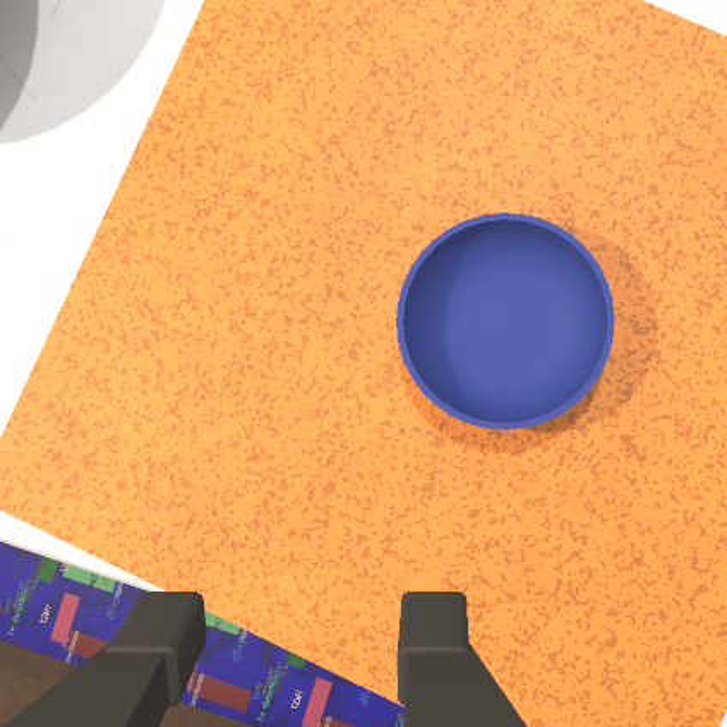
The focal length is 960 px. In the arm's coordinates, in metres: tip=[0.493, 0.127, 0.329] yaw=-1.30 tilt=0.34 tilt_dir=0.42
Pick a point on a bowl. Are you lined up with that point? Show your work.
Bowl: at (504, 321)
Spot straight below the gripper: (426, 500)
Gap right in the image ≈ 0.035 m
Gap up in the image ≈ 0.081 m
Image right, in the arm's axes = (cos(yaw), sin(yaw)) = (cos(-1.30), sin(-1.30)) = (0.267, -0.964)
Image up, in the arm's axes = (-sin(yaw), cos(yaw)) = (0.964, 0.267)
Move = gap right × image right + gap up × image up = 0.035 × (0.267, -0.964) + 0.081 × (0.964, 0.267) = (0.087, -0.012) m
New position = tip + move = (0.493, 0.127) + (0.087, -0.012) = (0.580, 0.115) m
Distance to move = √(0.087² + (-0.012)²) = 0.088 m
Lined up (within 0.02 m)? 0.088 ≥ 0.02, so no
